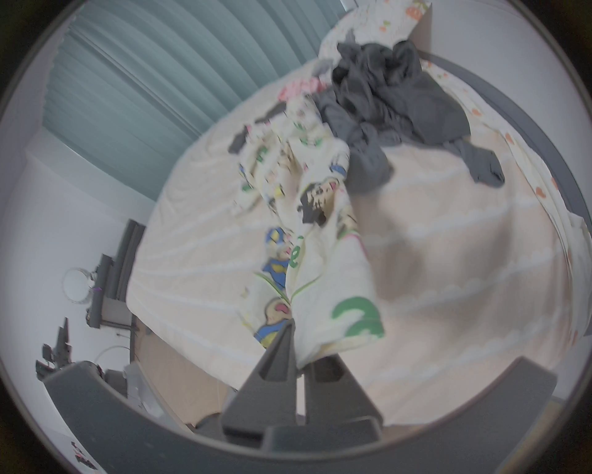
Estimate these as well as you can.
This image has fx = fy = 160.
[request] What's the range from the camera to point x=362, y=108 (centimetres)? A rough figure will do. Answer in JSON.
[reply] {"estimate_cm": 20}
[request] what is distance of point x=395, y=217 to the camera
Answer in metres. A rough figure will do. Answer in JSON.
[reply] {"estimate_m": 0.18}
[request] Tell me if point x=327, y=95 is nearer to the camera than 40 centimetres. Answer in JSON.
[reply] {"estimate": true}
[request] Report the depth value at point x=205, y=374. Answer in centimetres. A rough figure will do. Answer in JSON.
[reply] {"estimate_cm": 23}
